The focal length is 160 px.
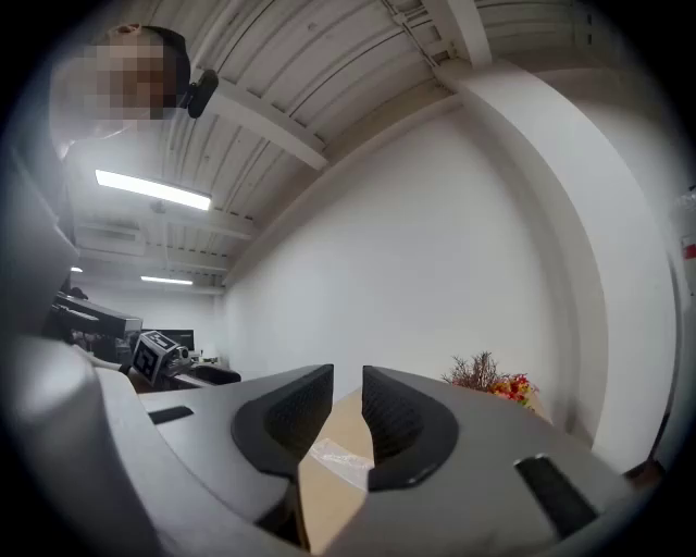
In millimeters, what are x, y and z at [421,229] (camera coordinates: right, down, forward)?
(451, -319, 959)

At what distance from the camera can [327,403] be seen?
10.0 centimetres

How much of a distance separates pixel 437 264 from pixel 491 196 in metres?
0.526

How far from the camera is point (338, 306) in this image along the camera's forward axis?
1275 millimetres

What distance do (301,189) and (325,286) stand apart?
1.071m

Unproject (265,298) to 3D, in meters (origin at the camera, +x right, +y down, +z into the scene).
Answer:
(-1.103, 0.251, 2.019)

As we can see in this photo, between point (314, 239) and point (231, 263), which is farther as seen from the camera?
point (231, 263)

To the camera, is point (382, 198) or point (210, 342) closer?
point (382, 198)

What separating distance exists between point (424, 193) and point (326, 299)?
1.089 m

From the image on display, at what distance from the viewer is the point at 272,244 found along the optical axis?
206.4 centimetres

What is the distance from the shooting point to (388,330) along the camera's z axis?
3.323 feet

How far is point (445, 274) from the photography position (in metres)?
0.853

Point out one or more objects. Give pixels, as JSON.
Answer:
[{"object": "bag", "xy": [342, 462]}]

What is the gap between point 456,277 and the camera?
0.815 meters

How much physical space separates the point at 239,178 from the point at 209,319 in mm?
3812

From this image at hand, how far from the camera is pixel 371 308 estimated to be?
1.108 meters

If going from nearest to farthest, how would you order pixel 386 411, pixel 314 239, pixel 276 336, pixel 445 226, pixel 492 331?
pixel 386 411
pixel 492 331
pixel 445 226
pixel 314 239
pixel 276 336

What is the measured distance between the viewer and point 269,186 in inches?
69.35
